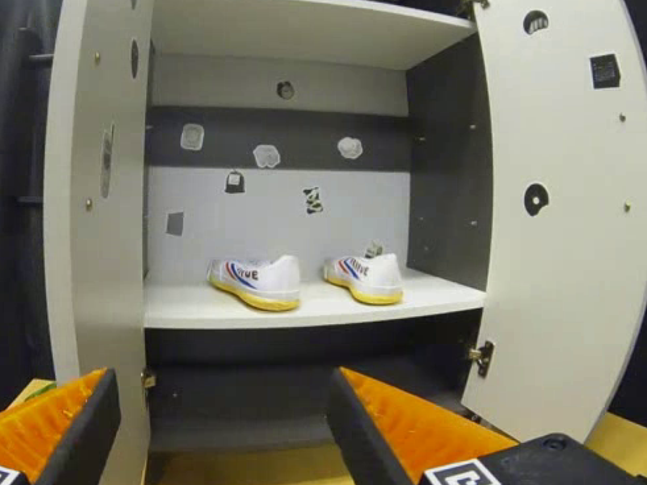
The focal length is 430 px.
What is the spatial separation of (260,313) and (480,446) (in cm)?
42.2

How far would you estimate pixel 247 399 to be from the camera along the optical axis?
0.614 m

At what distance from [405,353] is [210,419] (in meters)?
0.427

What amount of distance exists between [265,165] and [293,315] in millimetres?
369

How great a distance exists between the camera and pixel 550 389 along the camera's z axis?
0.444 m

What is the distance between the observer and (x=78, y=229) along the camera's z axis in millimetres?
189

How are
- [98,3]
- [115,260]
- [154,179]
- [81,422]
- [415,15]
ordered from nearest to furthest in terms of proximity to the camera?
[81,422]
[98,3]
[115,260]
[415,15]
[154,179]

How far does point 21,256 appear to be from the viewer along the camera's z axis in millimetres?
841

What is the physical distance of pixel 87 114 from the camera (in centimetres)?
19.1

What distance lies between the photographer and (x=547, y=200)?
0.469 m

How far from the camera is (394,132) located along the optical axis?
81.9cm

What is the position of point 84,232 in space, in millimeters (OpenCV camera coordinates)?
(-128, -3, 201)

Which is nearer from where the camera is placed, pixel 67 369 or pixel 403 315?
pixel 67 369

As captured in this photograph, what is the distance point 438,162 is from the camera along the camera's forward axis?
72.7cm

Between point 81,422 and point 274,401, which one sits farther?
point 274,401

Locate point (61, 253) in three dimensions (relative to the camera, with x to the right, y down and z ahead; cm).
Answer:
(-12.4, 1.0, 17.4)

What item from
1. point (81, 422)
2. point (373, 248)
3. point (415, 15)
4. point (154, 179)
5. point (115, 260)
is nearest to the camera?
point (81, 422)

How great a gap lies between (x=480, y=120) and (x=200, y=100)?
1.592 feet

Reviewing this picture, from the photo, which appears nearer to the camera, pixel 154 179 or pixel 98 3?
pixel 98 3

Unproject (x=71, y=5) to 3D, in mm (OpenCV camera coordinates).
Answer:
(-125, -140, 157)

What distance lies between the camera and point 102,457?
110mm

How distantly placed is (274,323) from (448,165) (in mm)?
427

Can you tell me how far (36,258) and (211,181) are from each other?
542 mm
